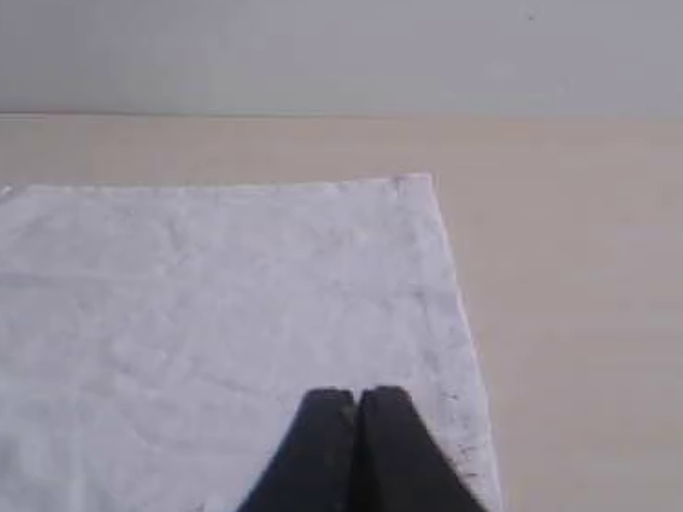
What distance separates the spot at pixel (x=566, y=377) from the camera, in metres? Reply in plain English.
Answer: Seen from the camera, the spot at pixel (x=566, y=377) lies at a depth of 0.416 metres.
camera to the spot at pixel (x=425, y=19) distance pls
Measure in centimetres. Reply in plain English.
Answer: Seen from the camera, the spot at pixel (x=425, y=19) lies at a depth of 60.3 centimetres.
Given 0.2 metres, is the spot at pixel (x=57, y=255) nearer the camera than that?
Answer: No.
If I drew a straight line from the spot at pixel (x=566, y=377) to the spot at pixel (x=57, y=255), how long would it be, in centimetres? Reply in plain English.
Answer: The distance of the spot at pixel (x=566, y=377) from the spot at pixel (x=57, y=255) is about 28.2 centimetres.
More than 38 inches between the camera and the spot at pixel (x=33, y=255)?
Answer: No.
